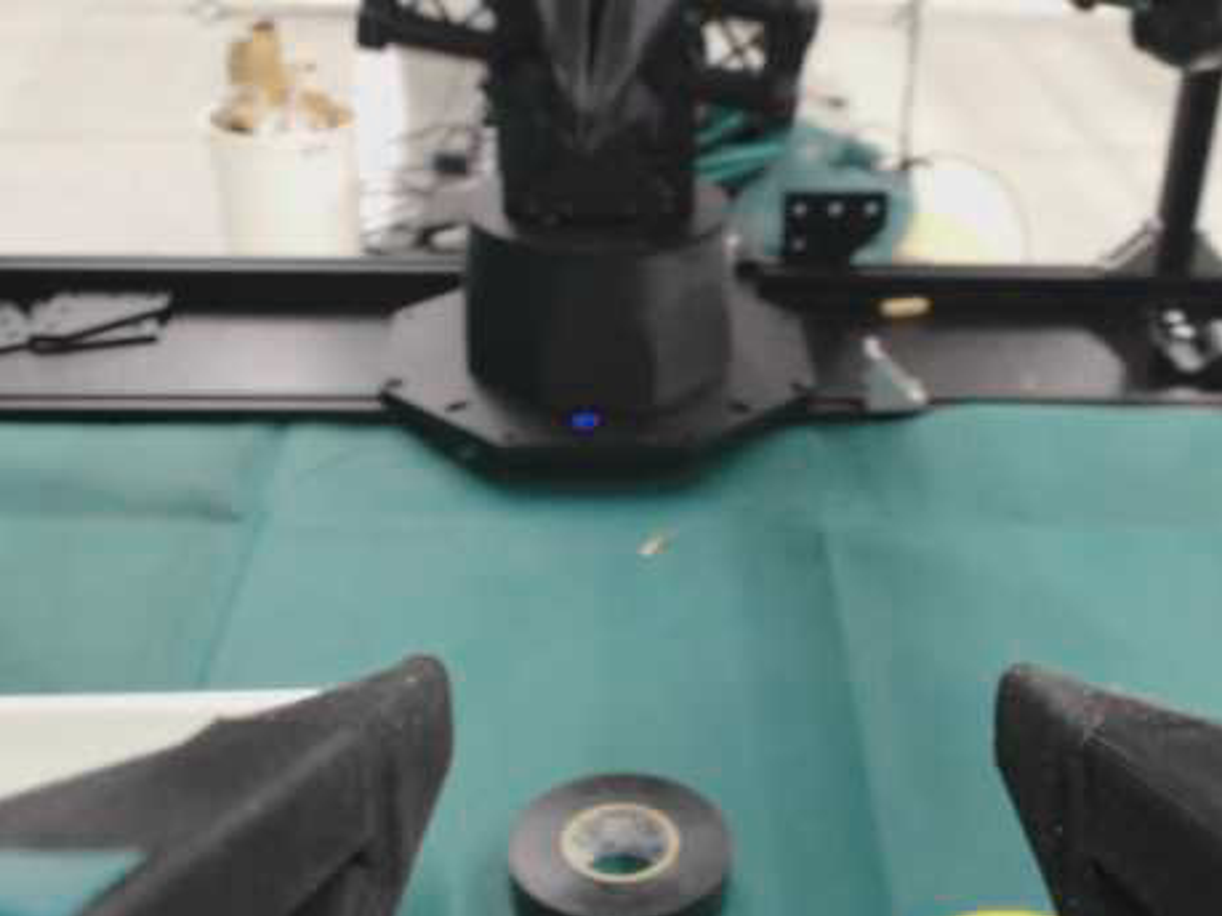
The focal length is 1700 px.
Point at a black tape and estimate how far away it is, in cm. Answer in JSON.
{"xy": [618, 858], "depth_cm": 55.1}
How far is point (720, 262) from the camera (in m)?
0.783
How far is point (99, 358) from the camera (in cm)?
86.3
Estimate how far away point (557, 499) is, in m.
0.754
